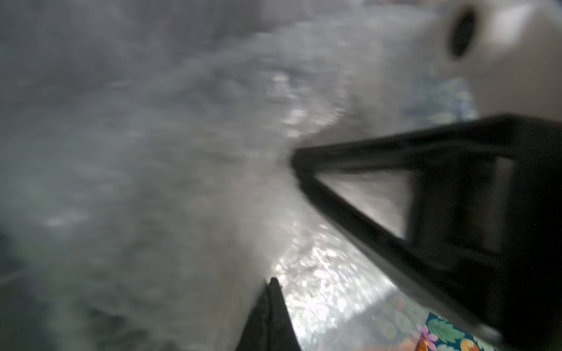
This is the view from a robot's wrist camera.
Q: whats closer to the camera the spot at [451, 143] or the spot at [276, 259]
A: spot at [451, 143]
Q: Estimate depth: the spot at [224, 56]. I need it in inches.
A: 3.0
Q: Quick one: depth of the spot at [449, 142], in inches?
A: 2.9
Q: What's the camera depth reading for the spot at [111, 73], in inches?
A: 2.4
